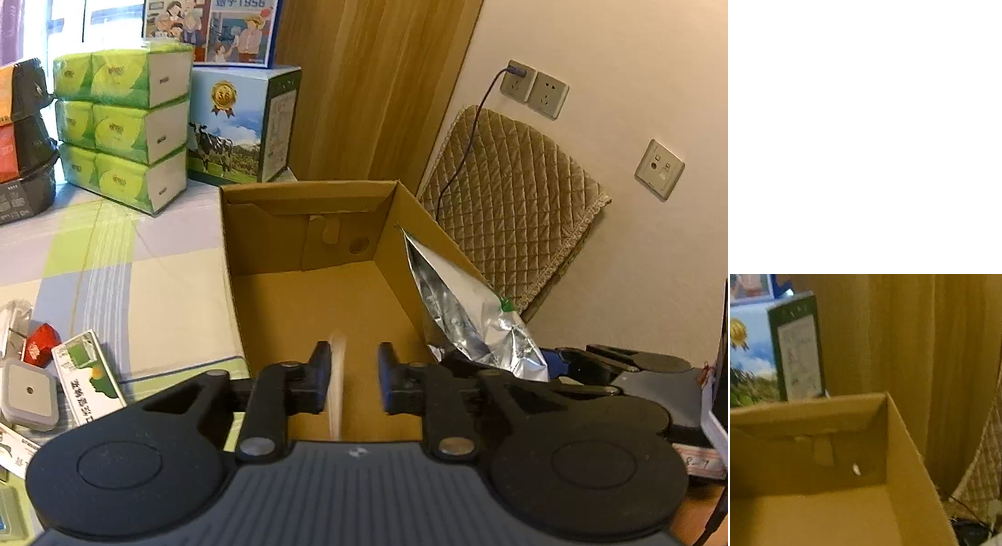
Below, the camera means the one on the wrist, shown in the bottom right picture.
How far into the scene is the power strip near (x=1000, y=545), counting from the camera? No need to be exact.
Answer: 64cm or so.
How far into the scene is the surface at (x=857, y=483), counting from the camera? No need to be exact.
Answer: 44cm or so.
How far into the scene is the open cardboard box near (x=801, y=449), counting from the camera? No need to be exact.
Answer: 40cm or so.
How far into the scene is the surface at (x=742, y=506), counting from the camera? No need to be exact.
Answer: 41cm or so.
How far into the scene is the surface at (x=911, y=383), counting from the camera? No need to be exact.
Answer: 83cm or so.
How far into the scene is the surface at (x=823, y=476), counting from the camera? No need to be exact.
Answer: 43cm or so.
